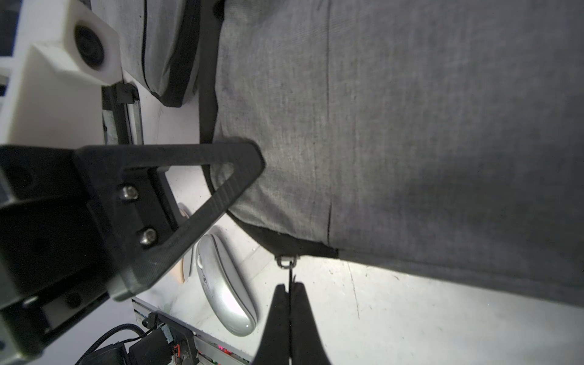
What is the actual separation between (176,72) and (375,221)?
22.0 cm

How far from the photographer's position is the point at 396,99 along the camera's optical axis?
77mm

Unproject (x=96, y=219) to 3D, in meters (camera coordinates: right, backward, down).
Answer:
(-0.090, -0.095, 0.017)

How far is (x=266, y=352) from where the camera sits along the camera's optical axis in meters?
0.060

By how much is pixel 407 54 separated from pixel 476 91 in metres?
0.024

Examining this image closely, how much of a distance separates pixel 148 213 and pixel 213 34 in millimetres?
101

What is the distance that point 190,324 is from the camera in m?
0.346

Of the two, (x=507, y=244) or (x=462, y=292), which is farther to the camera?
(x=462, y=292)

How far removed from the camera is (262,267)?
0.668 feet

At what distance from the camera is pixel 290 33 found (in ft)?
0.299

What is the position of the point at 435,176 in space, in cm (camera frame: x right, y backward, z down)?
(5.6, -7.8, -0.1)

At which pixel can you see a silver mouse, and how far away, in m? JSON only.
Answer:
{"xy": [224, 290], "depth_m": 0.212}

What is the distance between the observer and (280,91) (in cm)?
9.9

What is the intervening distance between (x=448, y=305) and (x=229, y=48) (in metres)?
0.180

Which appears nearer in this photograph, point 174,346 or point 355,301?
point 355,301

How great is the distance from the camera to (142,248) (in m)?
0.099

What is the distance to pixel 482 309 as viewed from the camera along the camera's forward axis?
4.04 inches

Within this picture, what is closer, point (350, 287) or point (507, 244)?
point (507, 244)
